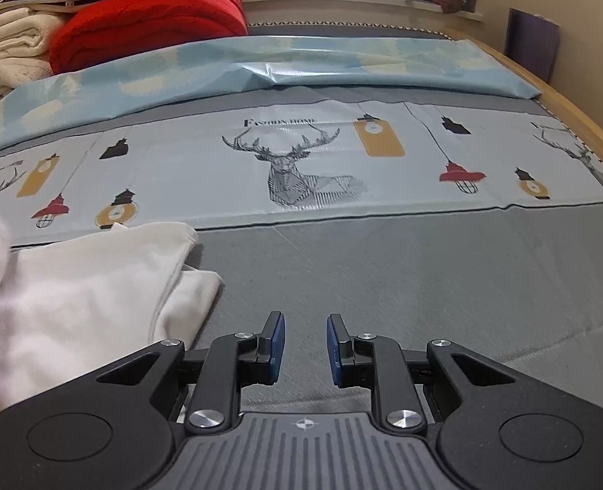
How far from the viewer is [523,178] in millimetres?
448

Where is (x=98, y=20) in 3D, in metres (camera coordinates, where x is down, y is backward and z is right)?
(-0.574, -0.607, -0.523)

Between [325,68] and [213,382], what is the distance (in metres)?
0.762

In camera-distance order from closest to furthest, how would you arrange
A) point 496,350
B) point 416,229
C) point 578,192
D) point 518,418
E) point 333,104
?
point 518,418 < point 496,350 < point 416,229 < point 578,192 < point 333,104

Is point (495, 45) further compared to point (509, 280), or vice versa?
point (495, 45)

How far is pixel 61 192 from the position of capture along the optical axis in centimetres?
43.9

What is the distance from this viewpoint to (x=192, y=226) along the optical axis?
37.9cm

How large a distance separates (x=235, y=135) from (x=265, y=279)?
298 millimetres

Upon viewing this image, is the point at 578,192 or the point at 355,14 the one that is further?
the point at 355,14

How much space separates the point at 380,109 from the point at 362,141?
0.132 meters

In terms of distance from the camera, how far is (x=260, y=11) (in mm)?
1079

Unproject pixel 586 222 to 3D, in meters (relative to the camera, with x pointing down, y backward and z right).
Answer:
(-0.033, -0.380, 0.432)

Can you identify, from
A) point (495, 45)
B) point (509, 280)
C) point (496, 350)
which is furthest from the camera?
point (495, 45)

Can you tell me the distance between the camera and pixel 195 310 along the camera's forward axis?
0.293m

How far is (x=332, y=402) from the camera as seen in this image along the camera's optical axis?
24.1 cm

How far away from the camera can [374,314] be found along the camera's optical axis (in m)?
0.296

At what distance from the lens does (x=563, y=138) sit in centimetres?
55.3

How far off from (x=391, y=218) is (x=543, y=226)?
22.5cm

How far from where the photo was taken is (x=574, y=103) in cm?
87.2

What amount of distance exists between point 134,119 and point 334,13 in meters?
0.936

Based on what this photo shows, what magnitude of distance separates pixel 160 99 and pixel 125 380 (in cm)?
69.9

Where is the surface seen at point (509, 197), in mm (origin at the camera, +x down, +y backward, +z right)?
(-67, -414, 295)

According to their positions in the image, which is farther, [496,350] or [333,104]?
[333,104]
